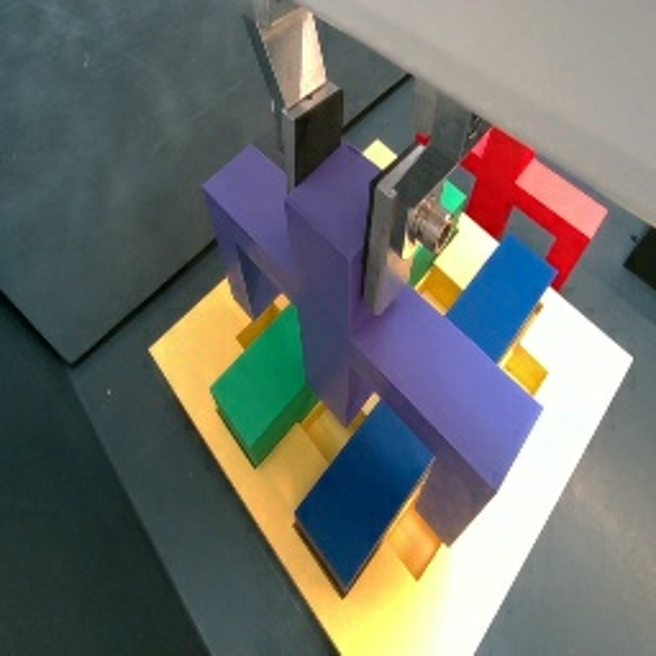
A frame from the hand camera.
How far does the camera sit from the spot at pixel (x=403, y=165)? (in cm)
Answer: It's roughly 11.6 cm from the lens.
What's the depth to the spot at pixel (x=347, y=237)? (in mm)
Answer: It's 128 mm away.
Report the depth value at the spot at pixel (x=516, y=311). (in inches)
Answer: It's 9.7 in away.
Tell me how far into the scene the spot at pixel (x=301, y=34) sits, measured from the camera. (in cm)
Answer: Close to 12.2 cm.
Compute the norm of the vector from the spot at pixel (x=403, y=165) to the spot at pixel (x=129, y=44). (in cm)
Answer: Estimated: 30.4 cm.
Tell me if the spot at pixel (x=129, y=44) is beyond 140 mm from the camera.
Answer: Yes
